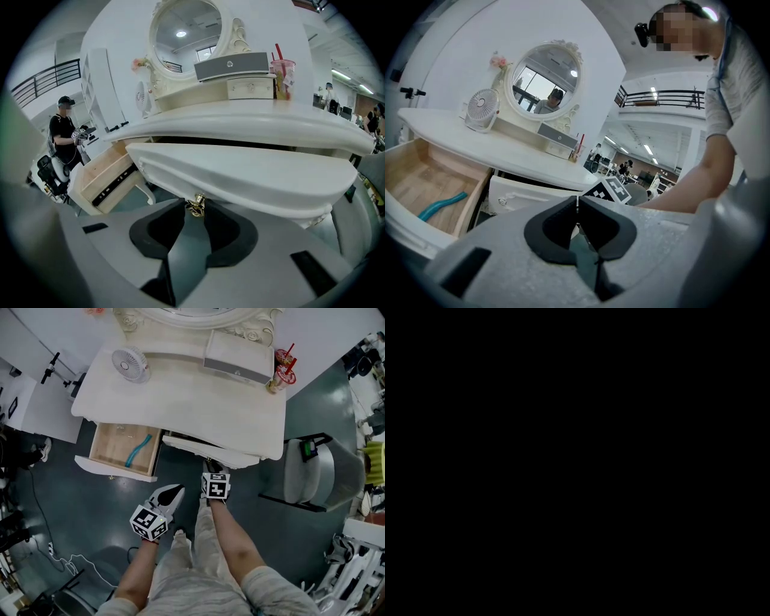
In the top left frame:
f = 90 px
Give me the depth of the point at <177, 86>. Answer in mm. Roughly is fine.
460
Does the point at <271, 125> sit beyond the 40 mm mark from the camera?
yes
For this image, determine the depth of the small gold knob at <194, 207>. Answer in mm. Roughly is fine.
107
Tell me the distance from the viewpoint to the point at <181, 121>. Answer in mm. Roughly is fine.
115
